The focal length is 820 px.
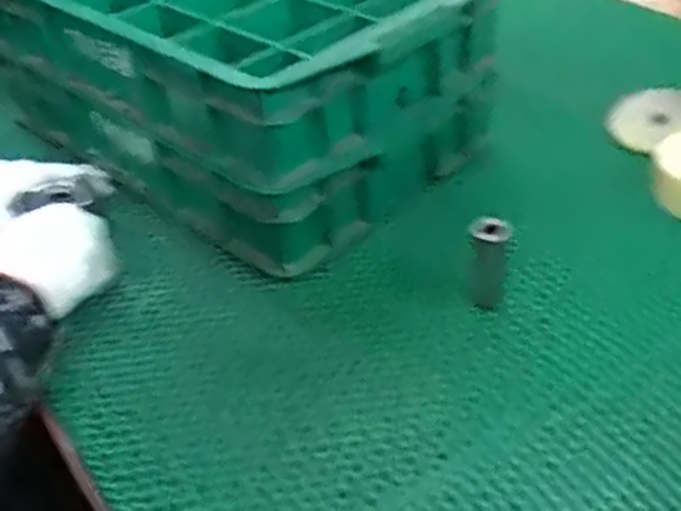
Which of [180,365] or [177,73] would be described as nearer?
[180,365]

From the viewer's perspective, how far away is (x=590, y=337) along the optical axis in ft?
2.131

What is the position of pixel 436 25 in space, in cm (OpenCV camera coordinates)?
(8.5, -20.2, 71.1)

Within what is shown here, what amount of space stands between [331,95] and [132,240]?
0.280 meters

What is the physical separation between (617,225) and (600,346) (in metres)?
0.157

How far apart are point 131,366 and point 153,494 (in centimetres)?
12.8

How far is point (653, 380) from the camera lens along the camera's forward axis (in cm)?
60.9

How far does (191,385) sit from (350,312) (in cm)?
14.4

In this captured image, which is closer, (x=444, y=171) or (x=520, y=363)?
(x=520, y=363)

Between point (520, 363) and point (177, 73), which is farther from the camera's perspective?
point (177, 73)

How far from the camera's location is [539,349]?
64.2 cm

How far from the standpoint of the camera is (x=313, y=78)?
64.5 cm

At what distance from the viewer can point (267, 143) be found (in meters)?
0.661

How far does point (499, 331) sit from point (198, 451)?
25.4 centimetres

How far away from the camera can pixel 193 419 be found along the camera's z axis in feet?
2.022

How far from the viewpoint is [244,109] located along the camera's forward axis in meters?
0.651

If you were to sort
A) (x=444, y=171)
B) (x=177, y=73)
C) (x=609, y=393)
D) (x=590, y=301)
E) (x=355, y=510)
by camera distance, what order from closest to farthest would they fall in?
(x=355, y=510), (x=609, y=393), (x=590, y=301), (x=177, y=73), (x=444, y=171)

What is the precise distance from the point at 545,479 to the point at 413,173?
354 mm

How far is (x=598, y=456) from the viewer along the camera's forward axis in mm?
561

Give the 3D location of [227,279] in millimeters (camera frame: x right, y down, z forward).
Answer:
(-100, 21, 740)

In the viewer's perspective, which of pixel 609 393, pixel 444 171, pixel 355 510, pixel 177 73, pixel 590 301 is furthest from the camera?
pixel 444 171

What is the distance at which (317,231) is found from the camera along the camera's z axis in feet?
2.465

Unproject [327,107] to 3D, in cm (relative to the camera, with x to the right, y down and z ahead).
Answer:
(-1.0, -11.9, 65.8)
